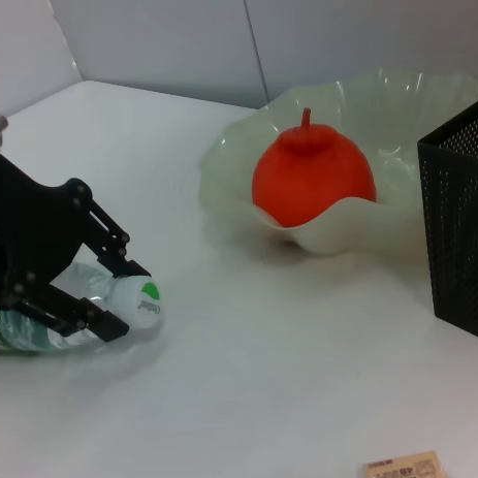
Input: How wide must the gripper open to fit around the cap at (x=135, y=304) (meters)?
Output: About 0.033 m, judging by the image.
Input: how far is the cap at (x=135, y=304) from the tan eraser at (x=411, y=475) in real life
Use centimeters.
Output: roughly 18.8 cm
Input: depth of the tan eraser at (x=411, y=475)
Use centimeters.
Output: 26.7 cm or so.
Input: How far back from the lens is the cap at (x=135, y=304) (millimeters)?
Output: I'd say 386 mm.
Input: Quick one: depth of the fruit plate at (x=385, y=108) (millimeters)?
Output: That's 503 mm.
